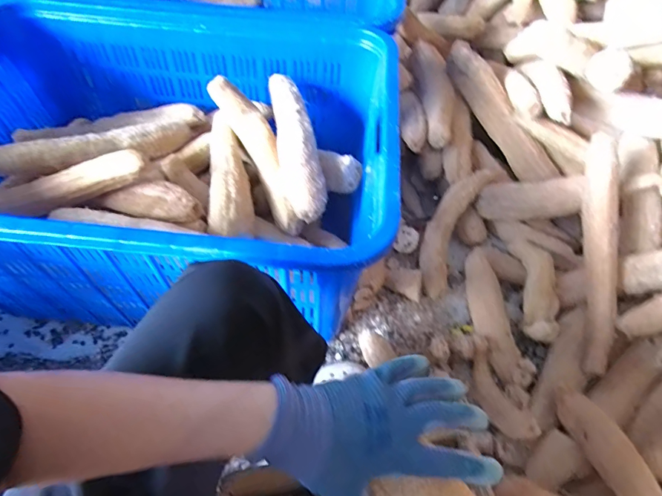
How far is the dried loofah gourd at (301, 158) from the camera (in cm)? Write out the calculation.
Edges: (277, 73), (311, 222)
True size ≈ 28.7 cm
Apparent size = √((311 − 277)² + (222 − 73)²) = 153 px
Focal length ≈ 430 px
Depth = focal length × true size / apparent size = 430 × 28.7 / 153 = 80.7 cm
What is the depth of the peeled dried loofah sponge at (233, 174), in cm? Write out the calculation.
Edges: (221, 110), (221, 235)
True size ≈ 24.3 cm
Apparent size = 235 − 110 = 125 px
Depth = focal length × true size / apparent size = 430 × 24.3 / 125 = 83.6 cm
